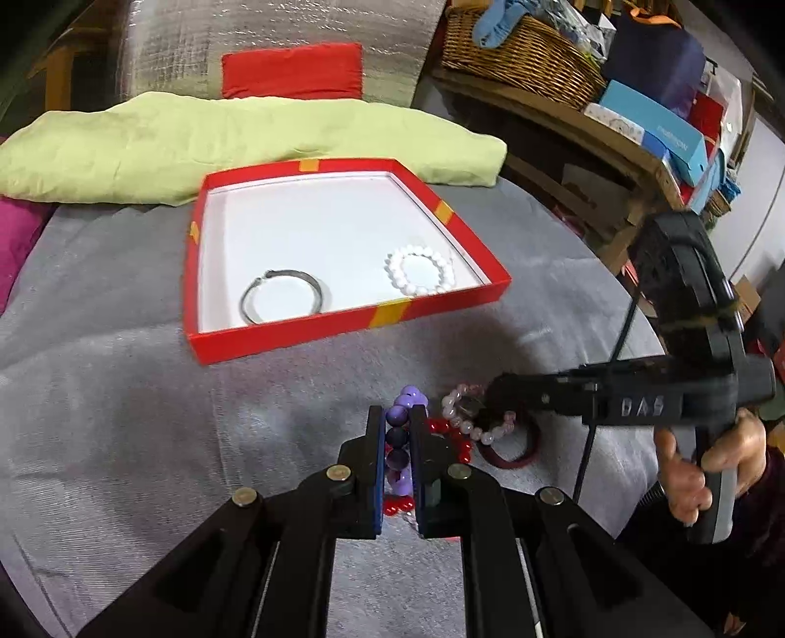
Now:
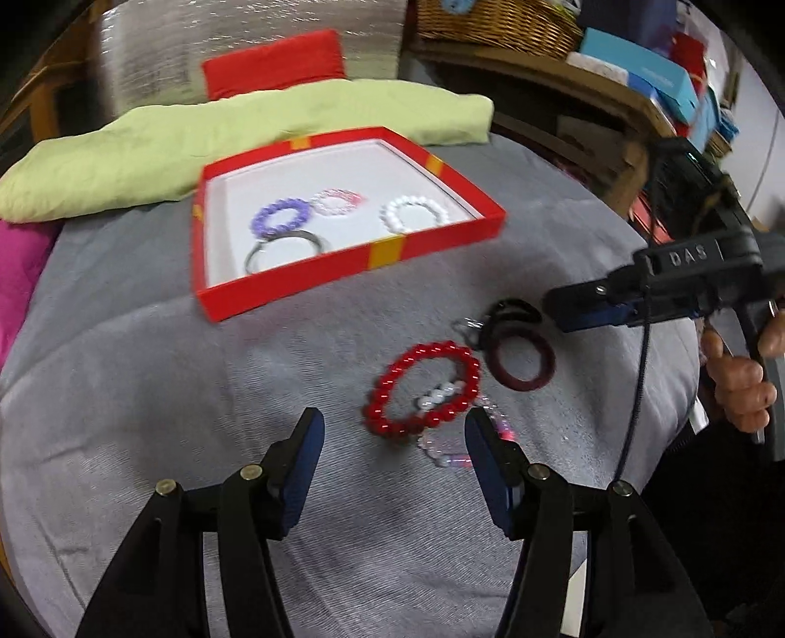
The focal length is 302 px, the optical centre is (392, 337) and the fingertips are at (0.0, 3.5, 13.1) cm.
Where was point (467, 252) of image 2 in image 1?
[467, 316]
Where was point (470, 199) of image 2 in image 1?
[477, 257]
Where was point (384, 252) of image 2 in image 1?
[386, 314]
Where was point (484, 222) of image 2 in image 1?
[489, 287]
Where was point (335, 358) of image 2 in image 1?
[328, 425]
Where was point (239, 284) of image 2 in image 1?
[232, 333]
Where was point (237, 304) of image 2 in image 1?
[229, 351]
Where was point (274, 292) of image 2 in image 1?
[268, 343]
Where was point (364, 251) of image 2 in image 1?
[366, 313]
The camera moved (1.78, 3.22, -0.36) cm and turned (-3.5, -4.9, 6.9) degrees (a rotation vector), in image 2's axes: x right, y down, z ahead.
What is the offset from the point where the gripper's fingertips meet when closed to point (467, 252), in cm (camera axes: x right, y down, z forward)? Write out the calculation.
Same point in image 1: (467, 316)
Lens distortion: too large to triangulate
Depth ≈ 25.3 cm
Right of the camera ≈ 6.6 cm
Down from the camera ≈ -7.5 cm
Offset = (right, down, depth) − fingertips = (6.6, -7.5, 25.3) − (0.0, 3.5, 13.1) = (6.6, -11.0, 12.2) cm
Between the fingers? no
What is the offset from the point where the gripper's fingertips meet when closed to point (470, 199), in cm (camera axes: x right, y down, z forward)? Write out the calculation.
Same point in image 1: (477, 257)
Lens distortion: too large to triangulate
Depth ≈ 28.6 cm
Right of the camera ≈ 8.2 cm
Down from the camera ≈ -14.5 cm
Offset = (right, down, depth) − fingertips = (8.2, -14.5, 28.6) − (0.0, 3.5, 13.1) = (8.2, -18.0, 15.5) cm
Between the fingers? no
